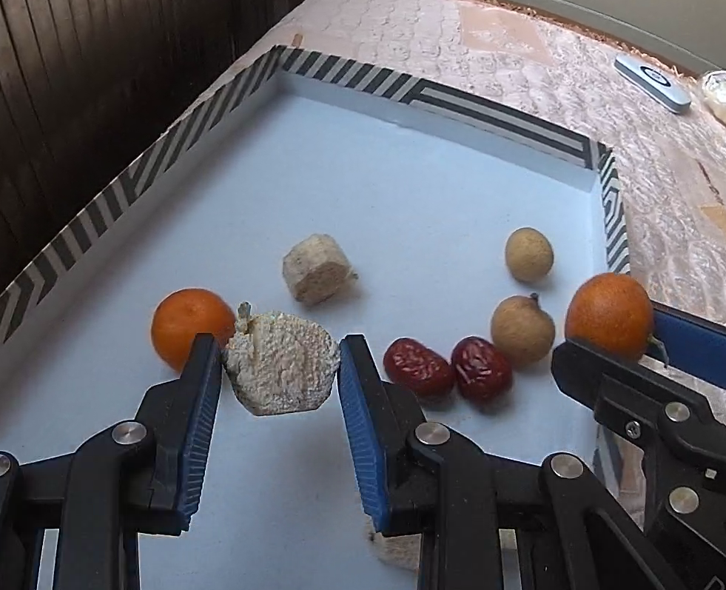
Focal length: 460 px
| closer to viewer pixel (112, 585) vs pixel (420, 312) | pixel (112, 585) |
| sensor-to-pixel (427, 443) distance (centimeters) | 8.3 |
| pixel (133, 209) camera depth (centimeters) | 18.7 |
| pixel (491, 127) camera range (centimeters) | 25.5 |
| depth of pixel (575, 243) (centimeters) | 23.3 |
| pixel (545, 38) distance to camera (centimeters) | 43.0 |
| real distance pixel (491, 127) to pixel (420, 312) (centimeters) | 13.3 |
